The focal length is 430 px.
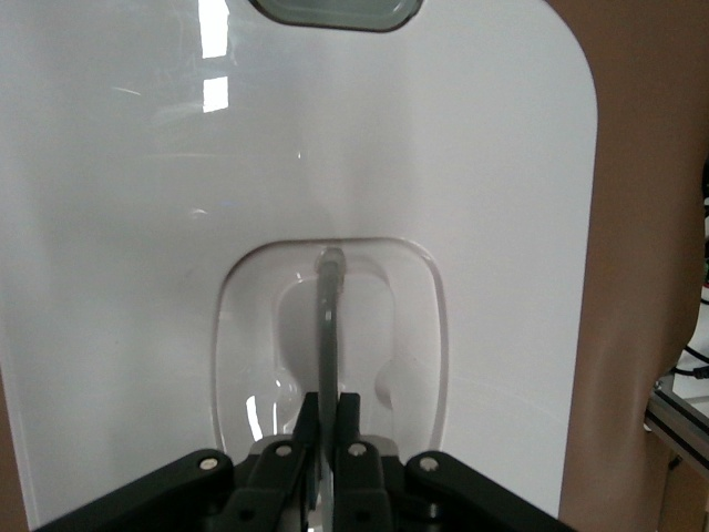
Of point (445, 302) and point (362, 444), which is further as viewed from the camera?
point (445, 302)

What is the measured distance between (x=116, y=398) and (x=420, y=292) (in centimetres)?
12.7

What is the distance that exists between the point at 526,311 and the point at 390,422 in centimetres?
7.7

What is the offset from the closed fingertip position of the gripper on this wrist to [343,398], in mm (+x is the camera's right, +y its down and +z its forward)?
(5, -16, -9)

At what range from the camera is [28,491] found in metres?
0.180

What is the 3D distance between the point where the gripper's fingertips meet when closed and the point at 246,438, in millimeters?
38

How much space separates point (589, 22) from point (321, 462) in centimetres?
46.3

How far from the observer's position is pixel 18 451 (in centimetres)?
17.2

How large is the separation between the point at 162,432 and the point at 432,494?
0.393 ft

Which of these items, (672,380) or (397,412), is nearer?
(397,412)

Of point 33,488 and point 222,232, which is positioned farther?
point 33,488

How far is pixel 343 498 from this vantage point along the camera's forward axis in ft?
0.298

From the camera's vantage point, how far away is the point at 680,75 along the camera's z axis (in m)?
0.428

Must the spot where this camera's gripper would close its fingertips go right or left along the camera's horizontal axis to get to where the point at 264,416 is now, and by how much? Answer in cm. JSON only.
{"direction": "left", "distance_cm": 2.8}

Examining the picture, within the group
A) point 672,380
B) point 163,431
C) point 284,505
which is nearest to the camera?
point 284,505

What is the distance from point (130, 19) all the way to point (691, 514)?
80.5 centimetres

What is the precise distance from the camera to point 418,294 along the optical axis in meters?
0.177

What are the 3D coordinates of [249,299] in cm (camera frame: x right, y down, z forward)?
(-4.2, 1.1, 16.7)

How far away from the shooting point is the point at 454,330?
0.606 ft

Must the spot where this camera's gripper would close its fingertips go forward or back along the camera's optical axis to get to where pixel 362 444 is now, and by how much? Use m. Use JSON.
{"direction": "back", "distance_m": 0.044}

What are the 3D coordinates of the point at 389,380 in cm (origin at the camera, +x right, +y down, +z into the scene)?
(1.3, 4.6, 18.1)

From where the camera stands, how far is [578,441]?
0.551 metres

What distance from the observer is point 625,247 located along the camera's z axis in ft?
1.567

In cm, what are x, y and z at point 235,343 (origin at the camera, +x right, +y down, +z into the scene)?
(-4.8, 2.8, 16.9)

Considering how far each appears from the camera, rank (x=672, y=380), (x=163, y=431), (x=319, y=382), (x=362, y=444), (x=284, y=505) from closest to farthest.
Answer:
(x=284, y=505)
(x=362, y=444)
(x=319, y=382)
(x=163, y=431)
(x=672, y=380)

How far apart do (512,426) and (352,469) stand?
0.119 metres

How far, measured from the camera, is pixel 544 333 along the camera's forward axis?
0.629 feet
